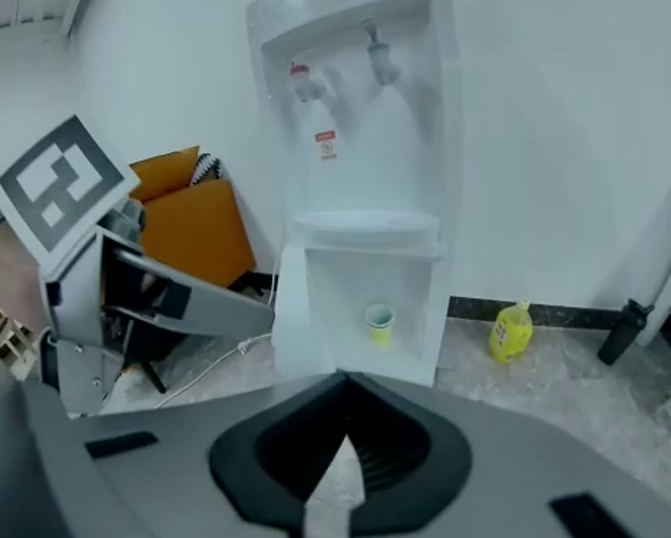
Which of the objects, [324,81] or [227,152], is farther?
[227,152]

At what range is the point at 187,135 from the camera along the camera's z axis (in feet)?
2.39

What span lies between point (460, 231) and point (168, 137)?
1.24 metres

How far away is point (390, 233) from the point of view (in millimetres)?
290

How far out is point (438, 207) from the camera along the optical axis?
274 millimetres

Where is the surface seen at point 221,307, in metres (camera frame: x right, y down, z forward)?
(-0.069, 0.023, 0.122)

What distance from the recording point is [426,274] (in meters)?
0.38

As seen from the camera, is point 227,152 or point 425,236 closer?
point 425,236

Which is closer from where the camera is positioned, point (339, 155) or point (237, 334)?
point (237, 334)

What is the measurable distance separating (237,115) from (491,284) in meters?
0.99

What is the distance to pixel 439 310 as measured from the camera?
1.292ft

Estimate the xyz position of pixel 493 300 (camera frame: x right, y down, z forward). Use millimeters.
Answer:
(506, 101, 588)

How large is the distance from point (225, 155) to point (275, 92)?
0.56m

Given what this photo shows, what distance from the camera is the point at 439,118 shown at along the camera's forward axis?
0.21 m

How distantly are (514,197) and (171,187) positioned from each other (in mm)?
1015

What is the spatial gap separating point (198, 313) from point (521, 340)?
0.67m

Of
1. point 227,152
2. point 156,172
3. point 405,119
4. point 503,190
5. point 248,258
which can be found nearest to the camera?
point 405,119

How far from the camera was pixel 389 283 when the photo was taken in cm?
57.3

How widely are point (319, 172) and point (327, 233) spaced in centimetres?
10.8

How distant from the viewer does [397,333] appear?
58.0 cm

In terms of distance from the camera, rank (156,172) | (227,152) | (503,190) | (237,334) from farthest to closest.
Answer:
(227,152), (156,172), (503,190), (237,334)

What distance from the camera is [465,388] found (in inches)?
18.55

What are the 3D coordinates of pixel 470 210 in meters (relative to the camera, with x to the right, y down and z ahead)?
(0.354, -0.156, 0.496)
